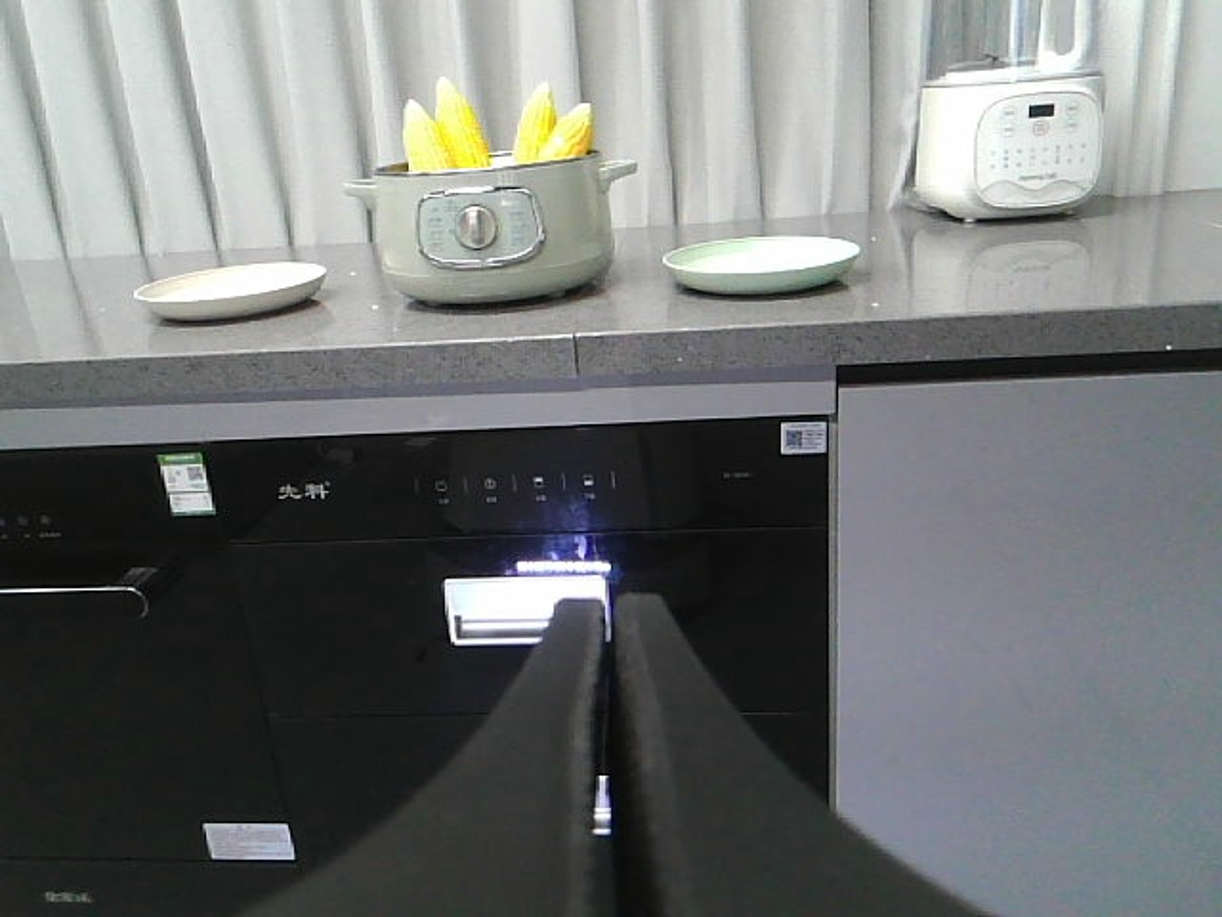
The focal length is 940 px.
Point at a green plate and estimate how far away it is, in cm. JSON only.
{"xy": [728, 256], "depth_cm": 103.4}
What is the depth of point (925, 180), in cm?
125.8
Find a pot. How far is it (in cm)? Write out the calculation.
Pixel: (506, 230)
Edges: (375, 240), (608, 215)
Size in the image = sqrt((608 - 375)^2 + (240 - 215)^2) = 234 px
Physical size: about 23.8 cm
Distance from the camera = focal length * physical size / size in the image = 940 * 23.8 / 234 = 95.6 cm
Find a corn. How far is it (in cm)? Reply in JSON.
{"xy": [461, 128], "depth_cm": 104.1}
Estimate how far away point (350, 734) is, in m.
1.030
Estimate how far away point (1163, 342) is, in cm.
78.1
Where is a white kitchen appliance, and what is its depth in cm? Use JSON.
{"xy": [1012, 94], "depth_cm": 111.7}
